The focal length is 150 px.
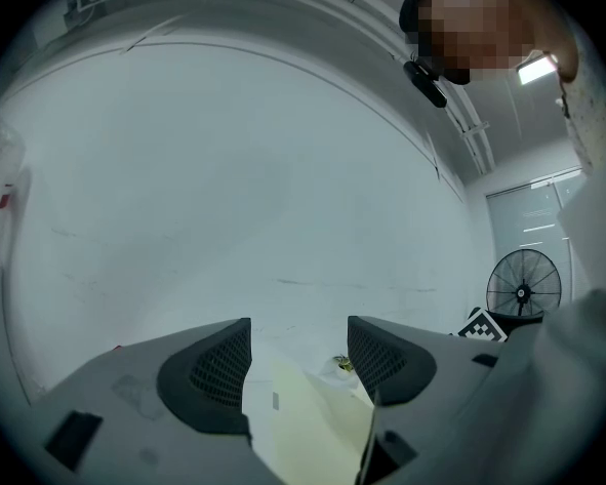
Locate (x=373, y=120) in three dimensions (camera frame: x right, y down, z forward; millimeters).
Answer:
(427, -730, 740)

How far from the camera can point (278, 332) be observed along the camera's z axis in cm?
38.6

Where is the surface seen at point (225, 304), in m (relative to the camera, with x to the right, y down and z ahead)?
(-0.192, 0.153, 0.343)

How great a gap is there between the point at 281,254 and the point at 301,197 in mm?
190

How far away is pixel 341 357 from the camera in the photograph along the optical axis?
0.443 m

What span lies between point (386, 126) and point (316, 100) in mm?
529

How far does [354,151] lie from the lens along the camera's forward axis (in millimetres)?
607

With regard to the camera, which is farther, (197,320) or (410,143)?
(410,143)

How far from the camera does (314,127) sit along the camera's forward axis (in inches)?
21.06

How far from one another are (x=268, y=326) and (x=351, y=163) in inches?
25.87

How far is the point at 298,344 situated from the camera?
40.4cm

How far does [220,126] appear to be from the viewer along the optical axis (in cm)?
38.6

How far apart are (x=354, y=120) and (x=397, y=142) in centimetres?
38.1

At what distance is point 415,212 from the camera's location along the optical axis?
29.77 inches

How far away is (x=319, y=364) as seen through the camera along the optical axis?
0.419 metres

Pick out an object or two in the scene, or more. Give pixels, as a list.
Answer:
- folder [307, 433]

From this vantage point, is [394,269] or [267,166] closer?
[267,166]
